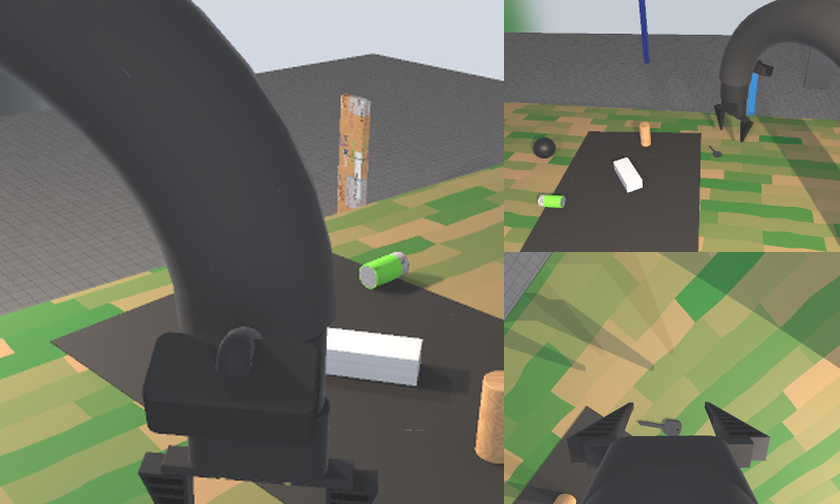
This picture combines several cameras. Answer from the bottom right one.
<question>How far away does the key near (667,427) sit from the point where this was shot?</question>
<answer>The key near (667,427) lies at roughly 21.7 centimetres from the camera.</answer>
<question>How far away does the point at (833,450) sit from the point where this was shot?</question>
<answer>The point at (833,450) lies at roughly 23.7 centimetres from the camera.</answer>
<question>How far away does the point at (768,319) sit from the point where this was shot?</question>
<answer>The point at (768,319) lies at roughly 18.4 centimetres from the camera.</answer>
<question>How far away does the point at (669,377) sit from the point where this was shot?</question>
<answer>The point at (669,377) lies at roughly 20.0 centimetres from the camera.</answer>
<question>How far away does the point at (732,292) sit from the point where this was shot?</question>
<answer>The point at (732,292) lies at roughly 17.5 centimetres from the camera.</answer>
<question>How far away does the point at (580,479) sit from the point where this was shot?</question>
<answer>The point at (580,479) lies at roughly 24.1 centimetres from the camera.</answer>
